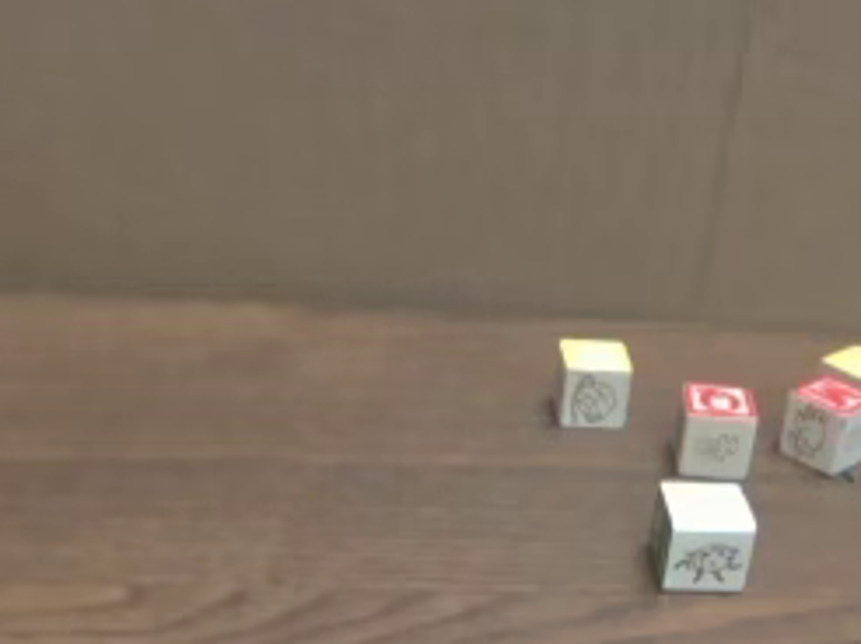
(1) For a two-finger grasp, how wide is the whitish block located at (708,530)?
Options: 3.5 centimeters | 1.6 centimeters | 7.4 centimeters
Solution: 3.5 centimeters
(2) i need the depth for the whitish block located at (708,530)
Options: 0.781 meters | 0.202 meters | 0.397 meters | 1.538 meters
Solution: 0.397 meters
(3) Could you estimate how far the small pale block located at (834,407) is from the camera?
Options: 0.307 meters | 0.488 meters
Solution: 0.488 meters
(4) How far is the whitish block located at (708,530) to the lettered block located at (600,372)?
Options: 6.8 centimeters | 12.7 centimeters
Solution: 12.7 centimeters
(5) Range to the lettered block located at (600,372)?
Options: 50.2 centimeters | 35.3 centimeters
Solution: 50.2 centimeters
